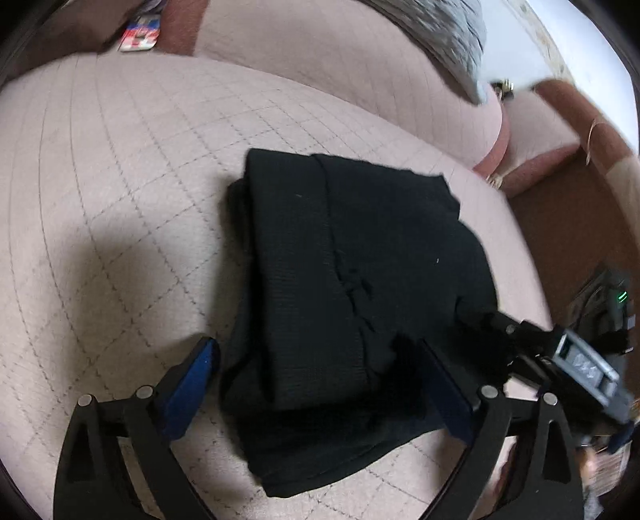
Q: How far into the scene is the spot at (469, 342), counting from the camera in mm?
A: Estimated at 121 millimeters.
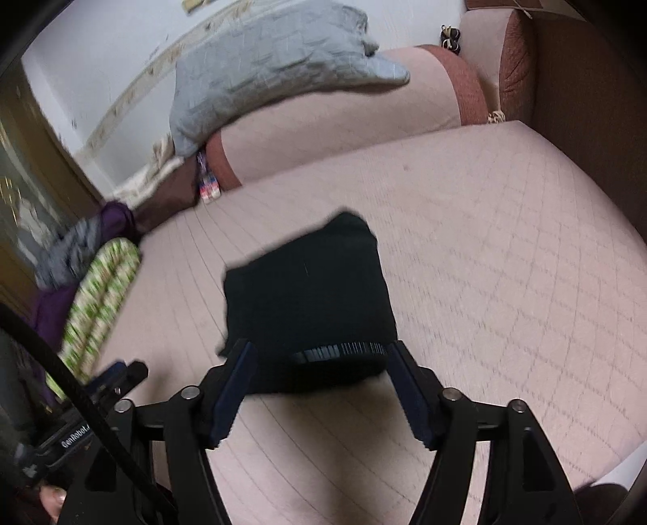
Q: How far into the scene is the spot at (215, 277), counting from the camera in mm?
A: Estimated at 398 millimeters.
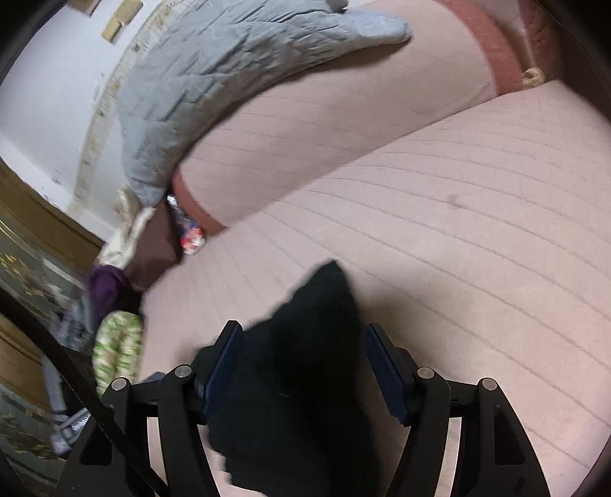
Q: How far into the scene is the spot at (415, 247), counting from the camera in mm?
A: Estimated at 196 millimeters.
